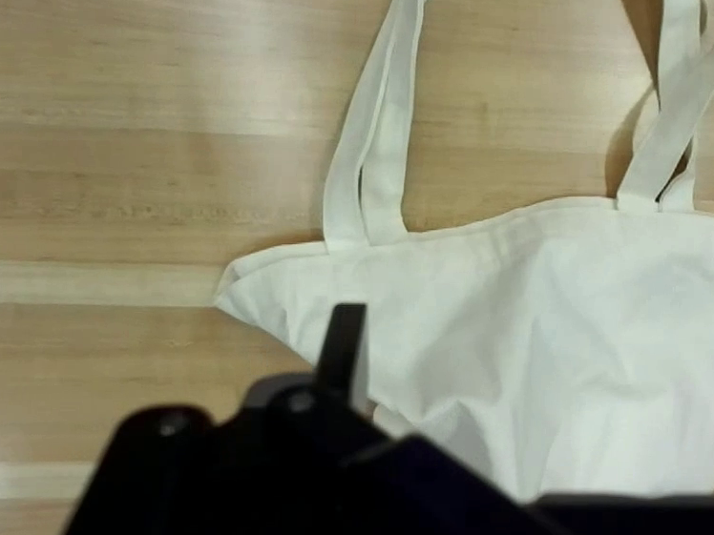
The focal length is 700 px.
The depth of the spot at pixel (210, 315) is forty-four centimetres.
The spot at pixel (436, 35) and the spot at pixel (540, 80) are seven centimetres apart.
Measured point to point, the spot at pixel (593, 325) and the spot at pixel (210, 315) are twenty-three centimetres apart.
Looking through the camera, the spot at pixel (436, 35) is about thirty-nine centimetres away.
The spot at pixel (403, 164) lies at roughly thirty-nine centimetres from the camera.
Taking depth into account, the spot at pixel (695, 71) and the spot at pixel (403, 164) are eighteen centimetres apart.
In this image, the depth of the spot at pixel (593, 325) is roughly forty centimetres.
